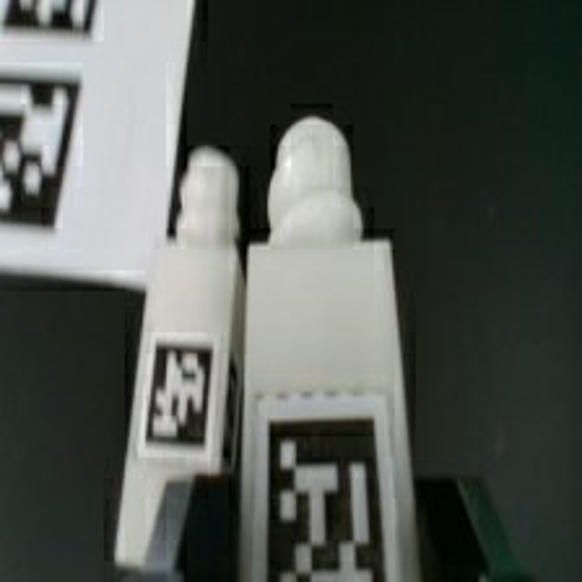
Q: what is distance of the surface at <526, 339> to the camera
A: 0.169 m.
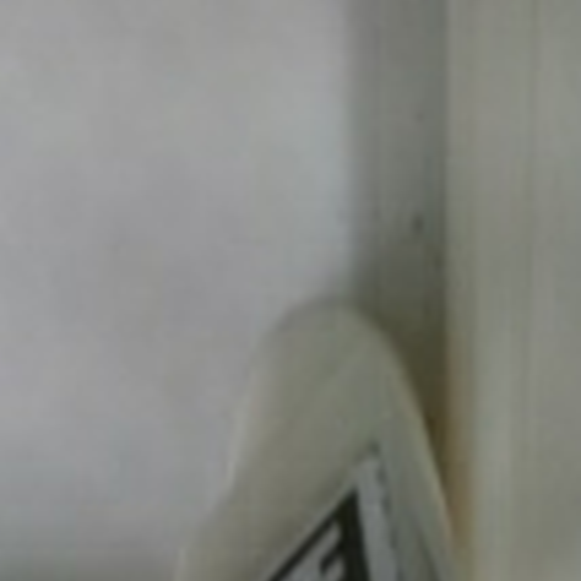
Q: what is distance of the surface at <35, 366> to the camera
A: 0.134 m.
